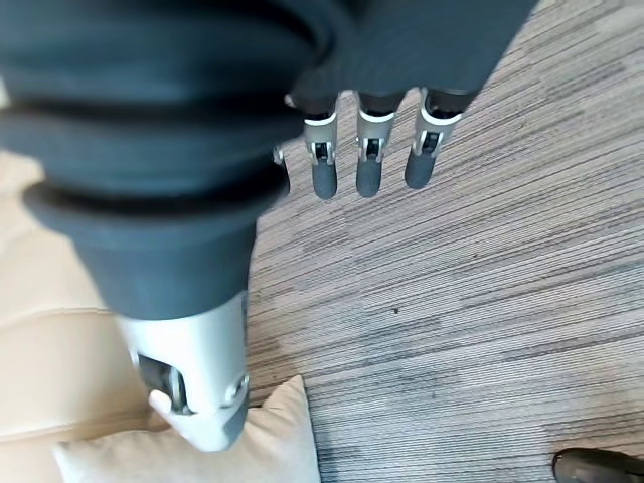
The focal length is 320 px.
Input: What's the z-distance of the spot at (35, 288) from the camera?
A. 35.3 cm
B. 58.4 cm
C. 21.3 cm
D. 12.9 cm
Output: B. 58.4 cm
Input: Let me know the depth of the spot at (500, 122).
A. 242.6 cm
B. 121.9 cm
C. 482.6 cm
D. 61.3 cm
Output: D. 61.3 cm
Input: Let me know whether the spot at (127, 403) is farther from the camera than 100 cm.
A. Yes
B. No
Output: B. No
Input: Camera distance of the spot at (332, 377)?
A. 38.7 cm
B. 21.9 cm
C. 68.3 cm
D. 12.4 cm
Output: C. 68.3 cm
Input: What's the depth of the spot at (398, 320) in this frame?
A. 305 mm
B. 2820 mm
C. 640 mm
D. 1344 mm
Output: C. 640 mm
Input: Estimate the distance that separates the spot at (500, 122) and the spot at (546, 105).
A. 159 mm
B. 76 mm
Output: B. 76 mm
